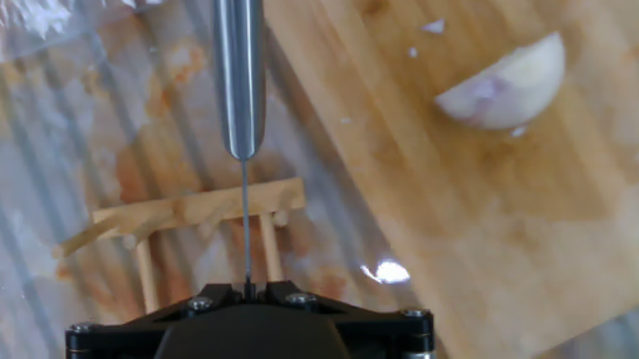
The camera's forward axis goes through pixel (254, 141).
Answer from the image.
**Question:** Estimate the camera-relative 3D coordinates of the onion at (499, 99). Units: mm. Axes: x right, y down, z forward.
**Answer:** [154, -26, 359]

